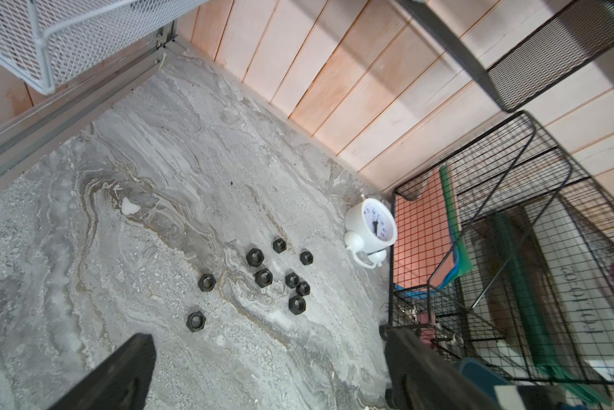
the nuts at 263,277 L-R distance from jaws (centimetres) ... 1.0 left
tool tip to the nuts at 263,277 along axis (centimetres) ... 18.5
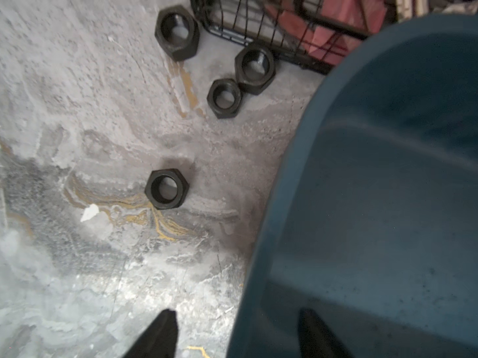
the storage box at 415,171 L-R distance from jaws (centimetres) ... 10.7 right
tool tip to the storage box at 415,171 along axis (centimetres) ... 6.6
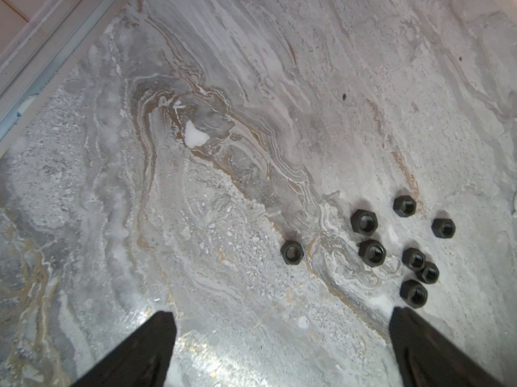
the nuts L-R distance from jaws (centimetres) ... 8.4 right
tool tip to the nuts along axis (centimetres) ... 10.3
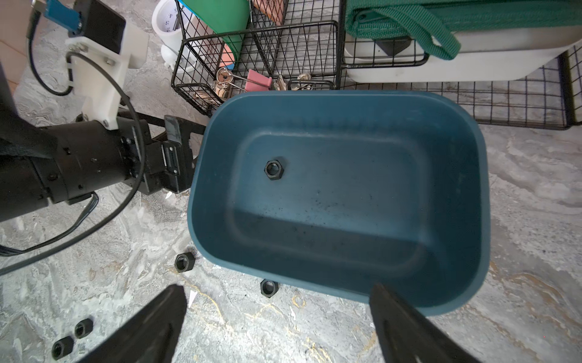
the nut L-R distance from jaws (centimetres) ... 1.4 left
tool tip to the nut along axis (centimetres) ... 9.3
